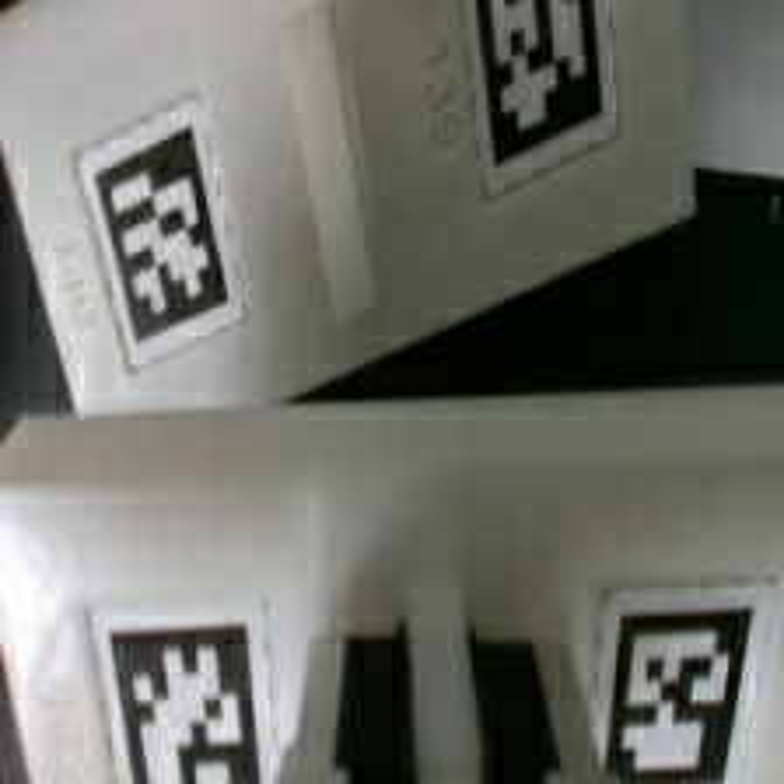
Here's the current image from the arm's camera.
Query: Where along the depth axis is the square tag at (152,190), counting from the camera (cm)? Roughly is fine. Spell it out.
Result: eleven centimetres
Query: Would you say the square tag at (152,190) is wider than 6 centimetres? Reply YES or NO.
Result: NO
